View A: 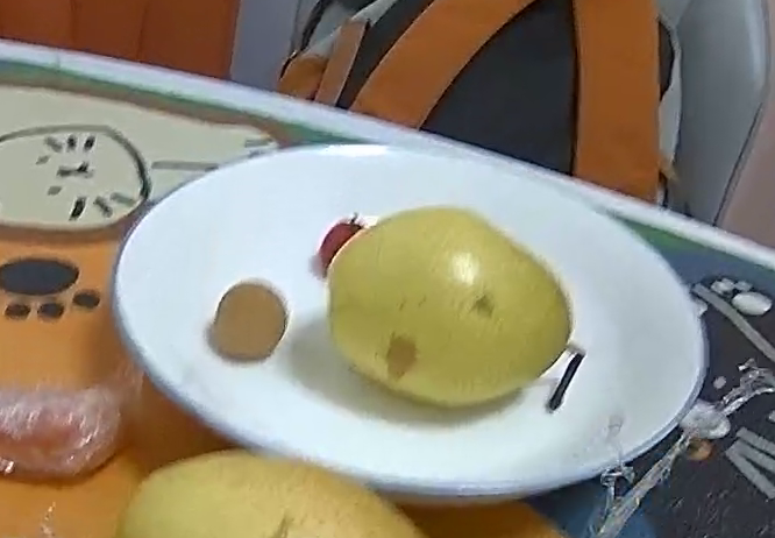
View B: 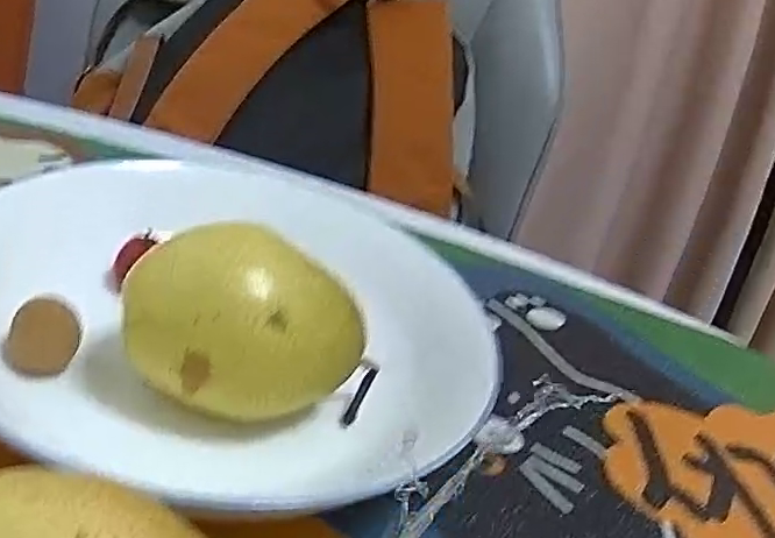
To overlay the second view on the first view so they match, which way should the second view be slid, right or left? Right.
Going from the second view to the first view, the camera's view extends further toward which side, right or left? Left.
